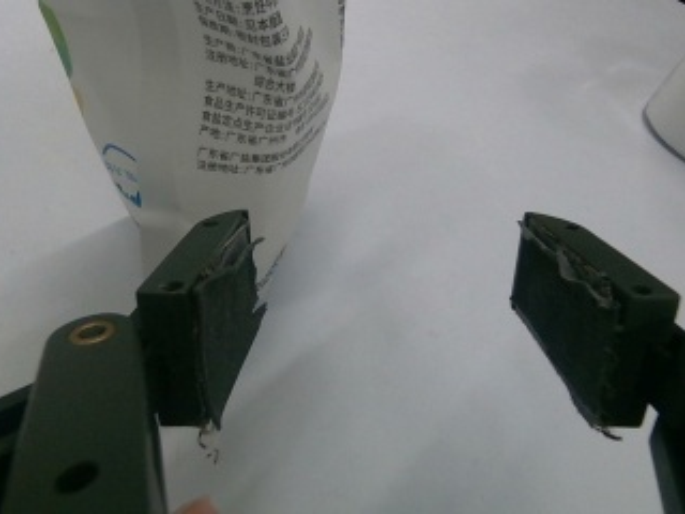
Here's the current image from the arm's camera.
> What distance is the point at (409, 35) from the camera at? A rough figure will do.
around 28 centimetres
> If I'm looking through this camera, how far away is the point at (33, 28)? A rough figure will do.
around 21 centimetres
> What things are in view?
A white packet with Chinese text, part of a white object at the right edge, and two dark gripper jaws are in view.
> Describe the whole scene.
Two dark gripper jaws with worn, frayed pads are held apart above a plain white surface. Behind the left jaw is a white packet printed with lines of Chinese text, with some green and blue markings. Part of another white object shows at the right edge.
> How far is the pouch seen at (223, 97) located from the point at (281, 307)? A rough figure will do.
around 7 centimetres
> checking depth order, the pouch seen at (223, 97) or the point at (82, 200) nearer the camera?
the pouch seen at (223, 97)
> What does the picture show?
An open dark gripper is over a white surface, with a white printed packet standing behind its left jaw.
